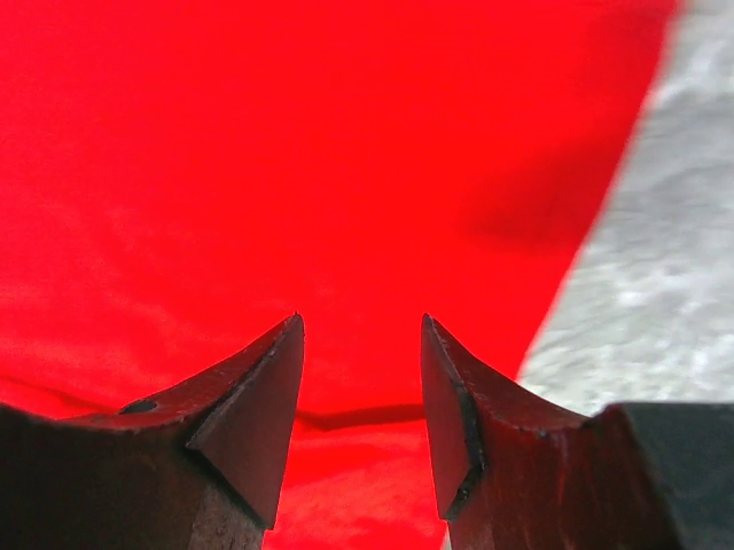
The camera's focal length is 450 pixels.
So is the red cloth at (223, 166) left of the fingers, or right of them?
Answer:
Left.
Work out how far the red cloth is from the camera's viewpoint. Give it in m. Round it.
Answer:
0.19 metres.
